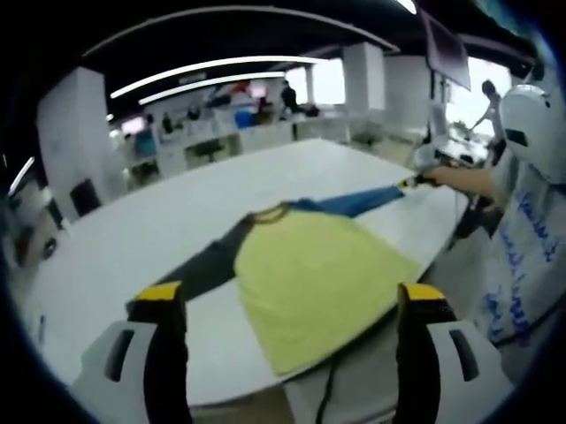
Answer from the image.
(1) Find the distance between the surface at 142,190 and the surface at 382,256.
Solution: The Euclidean distance from the surface at 142,190 to the surface at 382,256 measures 1.258 m.
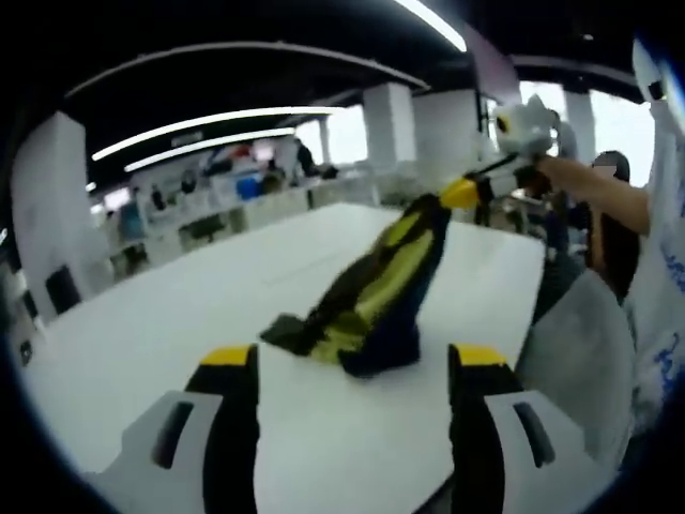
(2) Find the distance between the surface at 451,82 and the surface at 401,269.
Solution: The Euclidean distance from the surface at 451,82 to the surface at 401,269 measures 5.529 m.
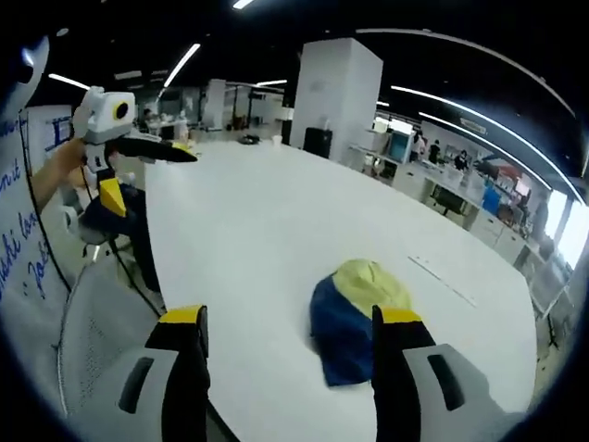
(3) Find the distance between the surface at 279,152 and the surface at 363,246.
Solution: The Euclidean distance from the surface at 279,152 to the surface at 363,246 measures 1.068 m.
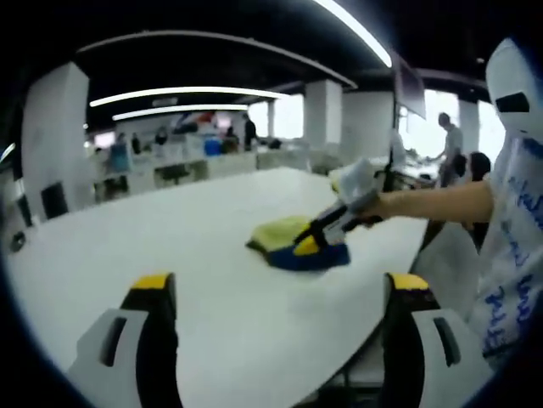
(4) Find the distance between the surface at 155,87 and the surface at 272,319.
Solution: The Euclidean distance from the surface at 155,87 to the surface at 272,319 measures 5.935 m.
